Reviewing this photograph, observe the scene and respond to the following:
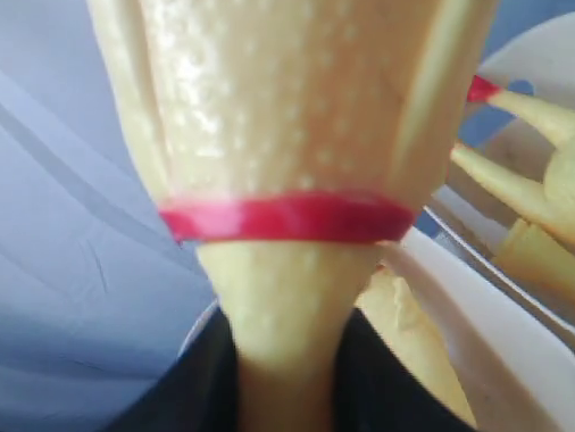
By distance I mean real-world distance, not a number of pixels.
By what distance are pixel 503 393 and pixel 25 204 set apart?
0.45 meters

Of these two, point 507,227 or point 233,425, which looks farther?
point 507,227

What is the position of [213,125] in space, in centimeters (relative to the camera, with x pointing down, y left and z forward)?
(-1.5, 1.2, 9.0)

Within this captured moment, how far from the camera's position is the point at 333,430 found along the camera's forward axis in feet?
0.34

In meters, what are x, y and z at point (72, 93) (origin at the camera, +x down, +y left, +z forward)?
(-0.110, 0.194, 0.502)

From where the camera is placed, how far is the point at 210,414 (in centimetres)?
7.9

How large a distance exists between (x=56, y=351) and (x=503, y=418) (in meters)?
0.53

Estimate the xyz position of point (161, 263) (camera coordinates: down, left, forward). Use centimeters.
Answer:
(5.2, 13.9, 62.1)

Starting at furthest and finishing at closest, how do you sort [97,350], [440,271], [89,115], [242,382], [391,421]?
[97,350] → [89,115] → [440,271] → [242,382] → [391,421]

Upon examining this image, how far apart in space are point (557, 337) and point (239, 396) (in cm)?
19.1

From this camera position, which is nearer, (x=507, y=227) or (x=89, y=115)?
(x=507, y=227)

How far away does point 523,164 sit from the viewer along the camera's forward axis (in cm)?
41.0

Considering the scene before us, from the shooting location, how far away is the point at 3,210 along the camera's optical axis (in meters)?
0.55

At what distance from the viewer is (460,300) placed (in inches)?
13.15

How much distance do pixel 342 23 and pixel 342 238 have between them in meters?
0.04

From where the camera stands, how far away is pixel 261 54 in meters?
0.09

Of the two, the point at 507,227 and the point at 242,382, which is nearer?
the point at 242,382

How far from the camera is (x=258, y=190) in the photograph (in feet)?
0.30

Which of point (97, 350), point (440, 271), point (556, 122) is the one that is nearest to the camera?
point (440, 271)

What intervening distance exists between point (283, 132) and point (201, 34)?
20 mm

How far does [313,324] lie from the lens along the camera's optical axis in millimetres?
98

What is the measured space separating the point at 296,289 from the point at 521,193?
11.72 inches

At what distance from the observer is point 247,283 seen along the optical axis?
9.8cm
